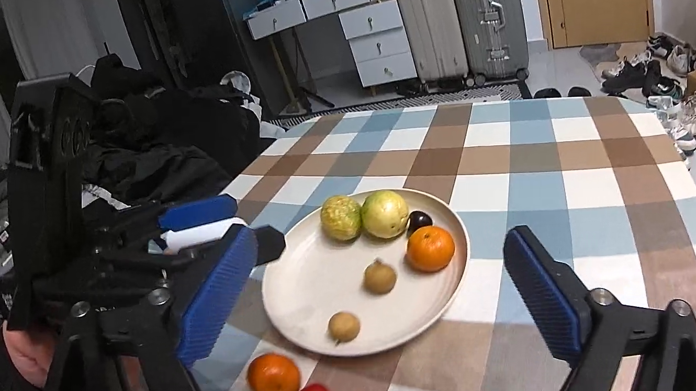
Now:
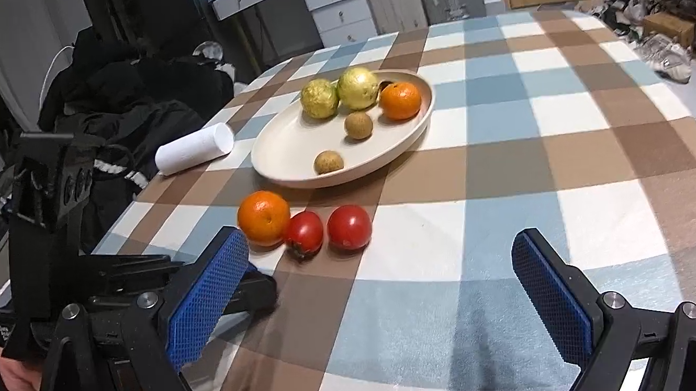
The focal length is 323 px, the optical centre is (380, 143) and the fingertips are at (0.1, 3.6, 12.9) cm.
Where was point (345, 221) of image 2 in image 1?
out of view
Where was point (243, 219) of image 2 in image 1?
[254, 379]
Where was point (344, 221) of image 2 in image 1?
out of view
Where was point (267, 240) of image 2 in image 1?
out of view
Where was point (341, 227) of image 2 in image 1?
out of view
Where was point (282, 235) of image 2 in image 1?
out of view
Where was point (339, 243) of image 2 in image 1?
out of view
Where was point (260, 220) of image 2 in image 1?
[270, 387]
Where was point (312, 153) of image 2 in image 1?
[327, 305]
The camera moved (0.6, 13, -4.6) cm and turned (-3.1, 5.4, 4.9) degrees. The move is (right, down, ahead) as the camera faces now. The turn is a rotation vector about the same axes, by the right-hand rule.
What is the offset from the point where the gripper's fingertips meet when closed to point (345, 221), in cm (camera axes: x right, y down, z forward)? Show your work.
Same point in image 1: out of view, so can't triangulate
Depth by eye ≈ 22.0 cm
Right of the camera ≈ -2.5 cm
Down from the camera ≈ 5.5 cm
From the fingertips = (right, down, depth) - fingertips = (-2.5, 5.5, 22.0) - (0.1, 3.6, 12.9) = (-2.6, 1.9, 9.1) cm
If I closed now, would that point be between the fingertips? no
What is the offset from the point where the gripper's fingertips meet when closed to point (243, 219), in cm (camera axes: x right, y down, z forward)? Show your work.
Same point in image 1: (254, 379)
Lens distortion: too large to triangulate
Depth by eye ≈ 23.8 cm
Right of the camera ≈ -11.1 cm
Down from the camera ≈ 6.2 cm
From the fingertips = (right, down, depth) - fingertips = (-11.1, 6.2, 23.8) - (0.1, 3.6, 12.9) = (-11.2, 2.6, 10.9) cm
If I closed now, would that point be between the fingertips? no
